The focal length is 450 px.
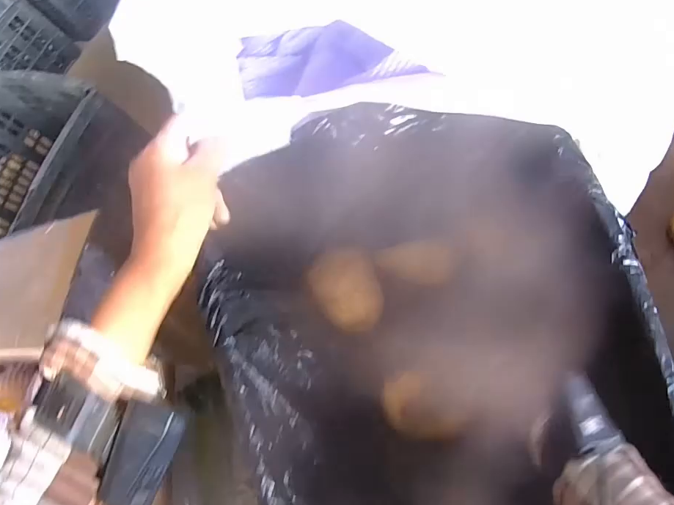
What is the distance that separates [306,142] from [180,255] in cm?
18.3

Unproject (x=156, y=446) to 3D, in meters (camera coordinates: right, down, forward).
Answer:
(-0.100, 0.101, 0.215)

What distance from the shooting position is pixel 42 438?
0.20m

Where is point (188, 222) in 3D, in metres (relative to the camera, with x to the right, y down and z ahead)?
(-0.096, -0.022, 0.283)

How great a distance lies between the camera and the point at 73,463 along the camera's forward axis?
201 mm

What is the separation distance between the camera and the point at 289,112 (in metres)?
0.41

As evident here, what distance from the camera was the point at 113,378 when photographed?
0.23m

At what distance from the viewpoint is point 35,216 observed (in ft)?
1.68

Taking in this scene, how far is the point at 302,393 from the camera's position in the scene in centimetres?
42.3

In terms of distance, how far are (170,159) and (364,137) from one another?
0.686 ft

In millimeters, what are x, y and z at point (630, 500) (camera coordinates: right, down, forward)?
(197, 154, 218)

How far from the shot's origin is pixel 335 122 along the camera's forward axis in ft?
1.32

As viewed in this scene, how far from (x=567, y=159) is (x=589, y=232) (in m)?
0.07

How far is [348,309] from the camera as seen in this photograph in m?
0.54

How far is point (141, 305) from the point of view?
0.26 m
